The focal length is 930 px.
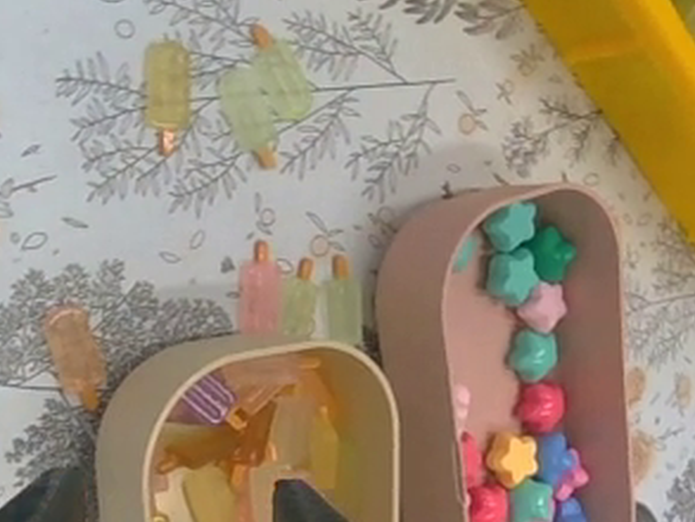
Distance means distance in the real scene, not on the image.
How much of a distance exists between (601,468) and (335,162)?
0.608 feet

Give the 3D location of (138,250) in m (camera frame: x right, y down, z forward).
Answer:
(-0.070, -0.004, 0.308)

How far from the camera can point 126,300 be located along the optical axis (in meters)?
0.306

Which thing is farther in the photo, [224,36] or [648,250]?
[648,250]

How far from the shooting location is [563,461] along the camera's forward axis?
0.419 metres

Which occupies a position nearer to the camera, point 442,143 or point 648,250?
point 442,143

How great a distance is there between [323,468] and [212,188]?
0.108 m

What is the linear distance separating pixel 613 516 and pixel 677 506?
4.57 inches

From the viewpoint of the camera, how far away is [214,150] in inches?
12.79

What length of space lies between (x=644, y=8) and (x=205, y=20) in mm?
158

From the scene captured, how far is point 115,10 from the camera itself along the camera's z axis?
29.8cm

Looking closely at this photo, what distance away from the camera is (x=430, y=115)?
1.272 ft

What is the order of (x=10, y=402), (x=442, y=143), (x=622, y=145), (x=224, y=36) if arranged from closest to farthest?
1. (x=10, y=402)
2. (x=224, y=36)
3. (x=442, y=143)
4. (x=622, y=145)

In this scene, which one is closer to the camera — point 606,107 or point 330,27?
point 330,27

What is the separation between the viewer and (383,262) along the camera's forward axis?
1.205 ft

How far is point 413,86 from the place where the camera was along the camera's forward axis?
0.381m

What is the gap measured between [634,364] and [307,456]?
0.219m

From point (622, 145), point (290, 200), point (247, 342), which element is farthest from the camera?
point (622, 145)

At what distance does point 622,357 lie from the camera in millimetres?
406

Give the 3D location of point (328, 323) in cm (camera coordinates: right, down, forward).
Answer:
(-0.8, 2.4, 35.5)

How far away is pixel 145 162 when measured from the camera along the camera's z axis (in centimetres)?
30.8

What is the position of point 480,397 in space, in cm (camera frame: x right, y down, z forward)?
(5.6, 5.9, 41.1)

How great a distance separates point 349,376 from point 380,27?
134mm
